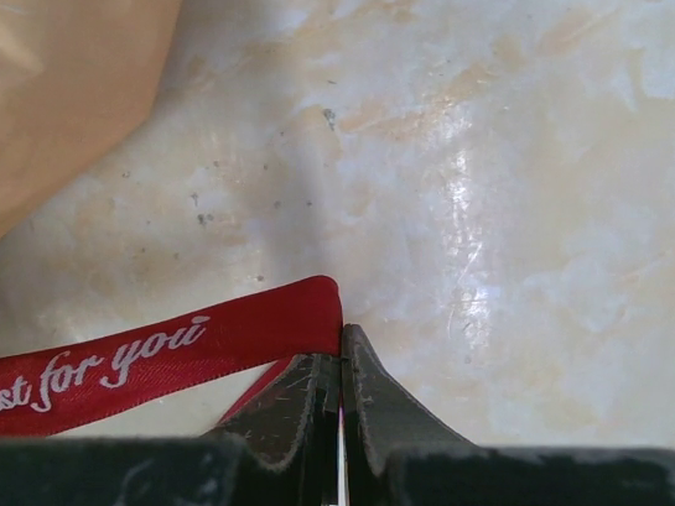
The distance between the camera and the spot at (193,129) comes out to 7 inches.
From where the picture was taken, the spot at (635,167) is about 7 inches away.
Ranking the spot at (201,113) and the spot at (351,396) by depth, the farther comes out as the spot at (201,113).
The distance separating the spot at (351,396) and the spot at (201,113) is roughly 4 inches.
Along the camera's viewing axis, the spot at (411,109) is 7 inches out.
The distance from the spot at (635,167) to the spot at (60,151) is 7 inches.
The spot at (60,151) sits 5 inches from the camera.
